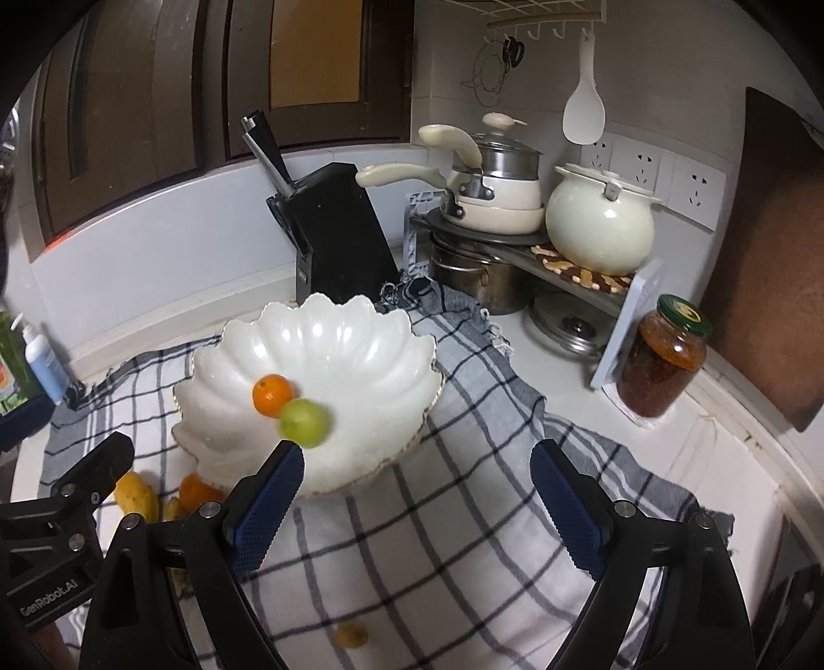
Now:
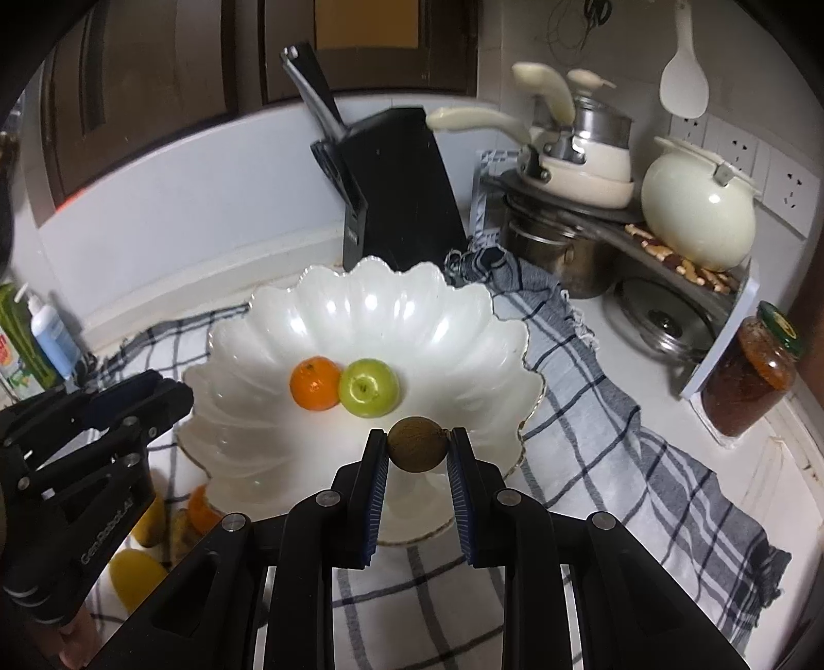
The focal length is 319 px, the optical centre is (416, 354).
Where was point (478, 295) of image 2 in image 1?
[400, 318]
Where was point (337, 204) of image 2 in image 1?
[290, 248]
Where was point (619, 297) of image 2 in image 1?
[531, 311]
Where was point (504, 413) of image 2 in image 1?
[418, 406]
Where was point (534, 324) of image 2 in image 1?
[455, 339]
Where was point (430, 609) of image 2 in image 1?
[370, 561]
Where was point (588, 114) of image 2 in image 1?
[499, 154]
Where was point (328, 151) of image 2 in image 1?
[279, 207]
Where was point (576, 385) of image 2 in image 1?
[487, 384]
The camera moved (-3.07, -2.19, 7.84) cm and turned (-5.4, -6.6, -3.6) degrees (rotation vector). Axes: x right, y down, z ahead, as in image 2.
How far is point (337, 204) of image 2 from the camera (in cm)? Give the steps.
In image 1: (290, 248)
Lens distortion: too large to triangulate
Depth ≈ 43.0 cm
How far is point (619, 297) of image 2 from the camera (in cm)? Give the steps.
In image 1: (531, 311)
Lens distortion: too large to triangulate
Depth ≈ 33.7 cm
